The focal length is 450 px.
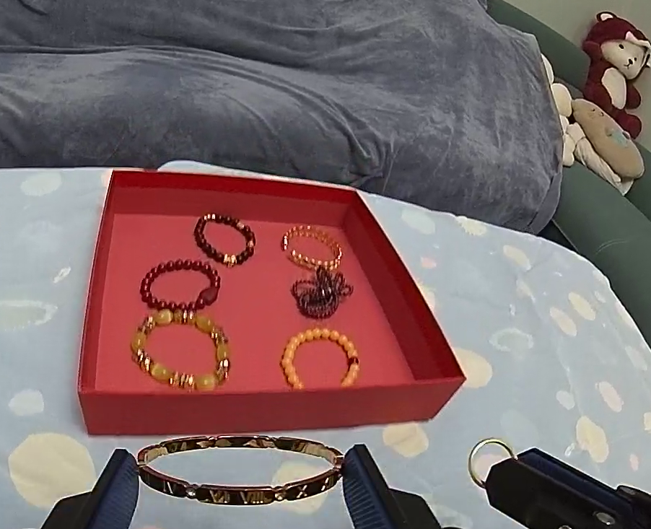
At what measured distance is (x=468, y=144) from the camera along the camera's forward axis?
109.5 cm

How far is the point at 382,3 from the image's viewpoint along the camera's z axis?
1.266 meters

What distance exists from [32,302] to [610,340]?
0.656m

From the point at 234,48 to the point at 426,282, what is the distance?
3.147ft

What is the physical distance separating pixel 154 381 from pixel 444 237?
39.7 cm

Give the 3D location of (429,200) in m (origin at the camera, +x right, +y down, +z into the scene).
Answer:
(0.256, -0.161, 1.068)

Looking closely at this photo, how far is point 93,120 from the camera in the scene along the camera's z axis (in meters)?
0.751

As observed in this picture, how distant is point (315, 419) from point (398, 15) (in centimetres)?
137.9

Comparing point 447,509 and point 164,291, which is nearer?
point 447,509

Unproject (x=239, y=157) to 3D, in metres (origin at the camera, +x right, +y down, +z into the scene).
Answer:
(-0.168, -0.222, 0.886)

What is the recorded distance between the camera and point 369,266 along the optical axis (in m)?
0.416

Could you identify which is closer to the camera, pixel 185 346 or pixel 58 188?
pixel 185 346

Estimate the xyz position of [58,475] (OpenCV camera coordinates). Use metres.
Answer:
(-0.145, 0.114, 0.191)

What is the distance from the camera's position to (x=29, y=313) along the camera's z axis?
0.884ft

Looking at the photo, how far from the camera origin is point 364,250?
429 mm

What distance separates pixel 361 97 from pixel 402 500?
1.129 meters

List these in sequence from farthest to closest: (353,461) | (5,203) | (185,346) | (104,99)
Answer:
(104,99)
(5,203)
(185,346)
(353,461)

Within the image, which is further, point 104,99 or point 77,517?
point 104,99

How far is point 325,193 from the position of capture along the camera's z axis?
0.446m

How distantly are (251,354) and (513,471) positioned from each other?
0.694ft

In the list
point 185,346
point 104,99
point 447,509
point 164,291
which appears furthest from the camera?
point 104,99

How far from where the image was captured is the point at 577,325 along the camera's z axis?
1.650 ft

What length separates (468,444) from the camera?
0.304m
